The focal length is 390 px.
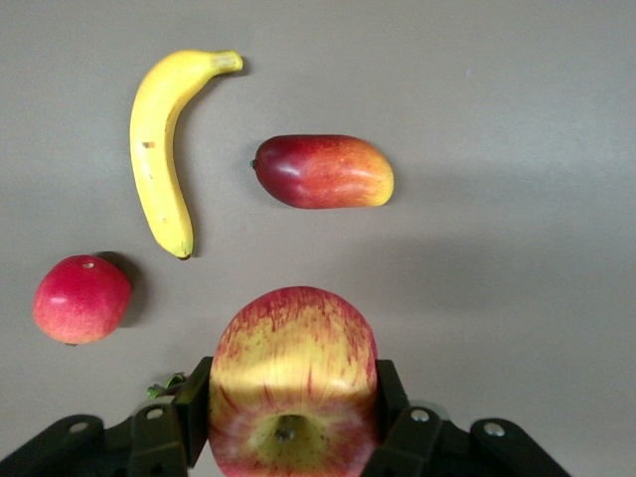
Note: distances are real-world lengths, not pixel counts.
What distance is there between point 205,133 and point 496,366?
1.230 feet

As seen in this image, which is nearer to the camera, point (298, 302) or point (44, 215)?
point (298, 302)

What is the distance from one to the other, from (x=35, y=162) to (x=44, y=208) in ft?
0.14

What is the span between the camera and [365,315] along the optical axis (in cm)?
39.1

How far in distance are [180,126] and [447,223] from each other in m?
0.27

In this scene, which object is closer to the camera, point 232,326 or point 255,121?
point 232,326

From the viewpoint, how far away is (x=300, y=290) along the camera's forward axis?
153mm

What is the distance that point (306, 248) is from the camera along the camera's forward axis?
0.38 meters

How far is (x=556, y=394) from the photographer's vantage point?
406 mm

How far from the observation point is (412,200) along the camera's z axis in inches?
14.54

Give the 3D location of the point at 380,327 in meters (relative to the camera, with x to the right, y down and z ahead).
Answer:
(0.060, 0.086, 0.393)

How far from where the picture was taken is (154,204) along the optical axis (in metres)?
0.34

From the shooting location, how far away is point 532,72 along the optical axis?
347 millimetres

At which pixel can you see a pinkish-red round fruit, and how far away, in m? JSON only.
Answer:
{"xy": [81, 298], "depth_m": 0.324}

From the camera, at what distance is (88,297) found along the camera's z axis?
32.7 cm

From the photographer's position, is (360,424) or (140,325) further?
(140,325)

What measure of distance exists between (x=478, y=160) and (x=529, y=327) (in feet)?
0.59

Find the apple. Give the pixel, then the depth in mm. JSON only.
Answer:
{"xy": [293, 343], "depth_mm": 128}

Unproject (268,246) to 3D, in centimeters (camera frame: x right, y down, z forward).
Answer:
(-5.1, 0.4, 37.9)
